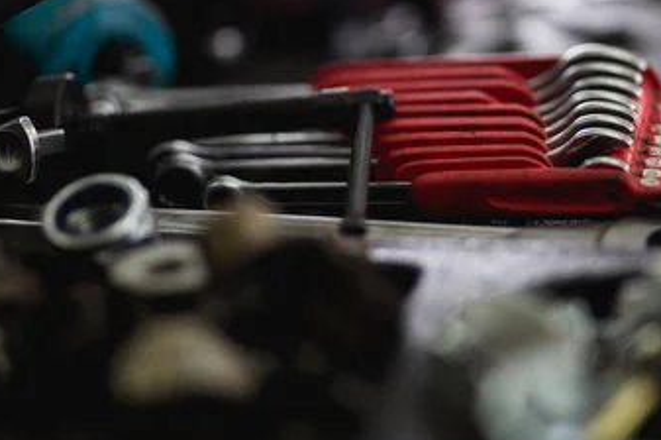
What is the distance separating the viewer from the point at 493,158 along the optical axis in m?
0.57

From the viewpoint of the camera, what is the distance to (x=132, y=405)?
0.40 metres

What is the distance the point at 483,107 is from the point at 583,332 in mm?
225

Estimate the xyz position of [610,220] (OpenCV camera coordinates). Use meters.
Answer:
(0.12, 0.00, 0.52)

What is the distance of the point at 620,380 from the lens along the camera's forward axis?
1.28ft

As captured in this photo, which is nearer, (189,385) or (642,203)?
(189,385)

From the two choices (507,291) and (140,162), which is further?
(140,162)

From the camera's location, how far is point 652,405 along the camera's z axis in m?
0.39

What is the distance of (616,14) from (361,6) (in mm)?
195

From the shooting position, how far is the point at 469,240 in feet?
1.60

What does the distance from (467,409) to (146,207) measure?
0.54ft

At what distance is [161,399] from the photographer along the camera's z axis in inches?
15.4

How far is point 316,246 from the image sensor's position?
419 mm

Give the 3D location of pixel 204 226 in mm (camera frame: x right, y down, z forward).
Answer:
(-51, 3, 516)

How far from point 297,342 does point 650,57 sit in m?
0.49

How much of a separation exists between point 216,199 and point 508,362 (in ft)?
0.74

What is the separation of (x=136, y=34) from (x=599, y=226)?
366 mm

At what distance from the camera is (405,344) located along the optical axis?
415mm

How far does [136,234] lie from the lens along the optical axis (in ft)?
1.57

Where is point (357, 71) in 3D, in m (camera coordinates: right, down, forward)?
(0.02, -0.08, 0.69)

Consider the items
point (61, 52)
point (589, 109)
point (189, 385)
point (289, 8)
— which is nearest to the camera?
point (189, 385)

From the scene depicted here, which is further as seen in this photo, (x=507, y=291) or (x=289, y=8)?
(x=289, y=8)

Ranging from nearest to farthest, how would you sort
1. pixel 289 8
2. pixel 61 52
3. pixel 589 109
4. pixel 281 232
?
pixel 281 232 < pixel 589 109 < pixel 61 52 < pixel 289 8
